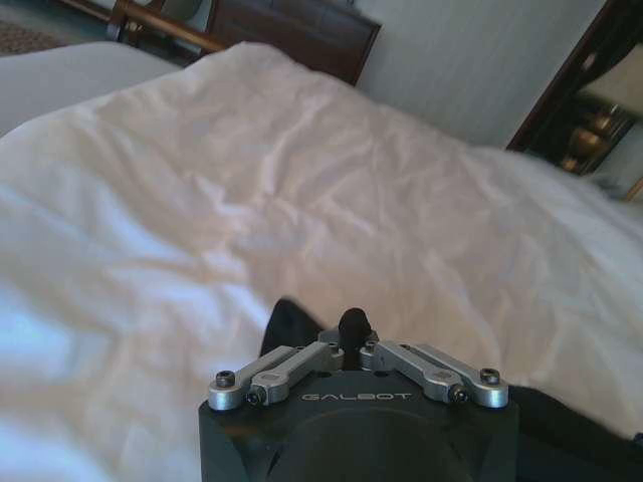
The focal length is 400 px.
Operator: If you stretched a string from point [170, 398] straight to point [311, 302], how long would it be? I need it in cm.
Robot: approximately 17.4 centimeters
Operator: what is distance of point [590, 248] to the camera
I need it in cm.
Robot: approximately 102.8 centimeters
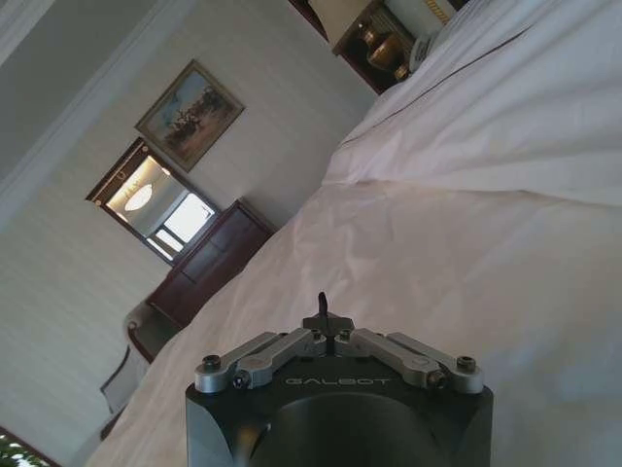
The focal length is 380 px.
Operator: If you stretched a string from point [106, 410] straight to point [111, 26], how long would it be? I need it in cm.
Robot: approximately 343.5 centimeters
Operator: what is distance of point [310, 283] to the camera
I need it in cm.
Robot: approximately 68.2 centimeters
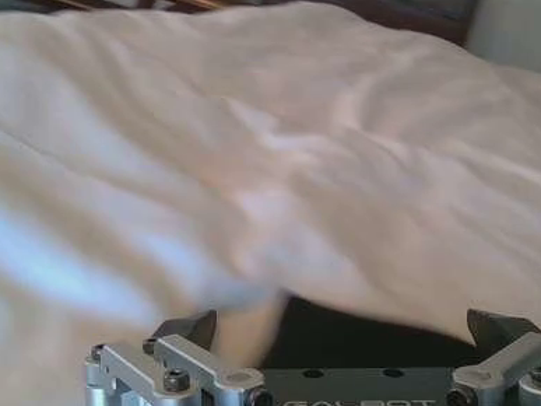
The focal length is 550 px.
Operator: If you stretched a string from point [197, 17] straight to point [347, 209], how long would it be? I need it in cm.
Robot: approximately 49.9 centimeters
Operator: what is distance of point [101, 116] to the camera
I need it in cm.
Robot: approximately 30.2 centimeters
